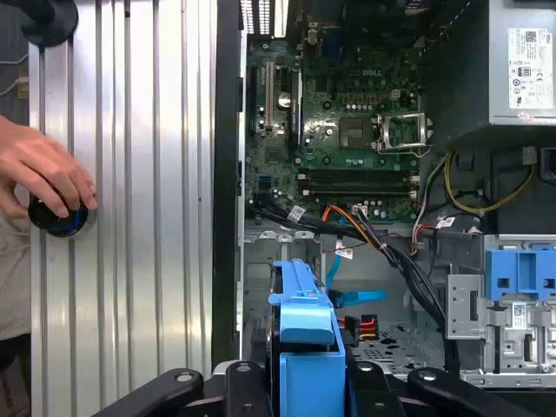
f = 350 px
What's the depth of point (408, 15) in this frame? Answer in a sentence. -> I'd say 37.2 centimeters.
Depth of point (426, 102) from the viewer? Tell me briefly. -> Depth: 45.8 centimeters.
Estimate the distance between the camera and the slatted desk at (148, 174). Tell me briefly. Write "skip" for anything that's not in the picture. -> Maybe 47.7 centimeters.
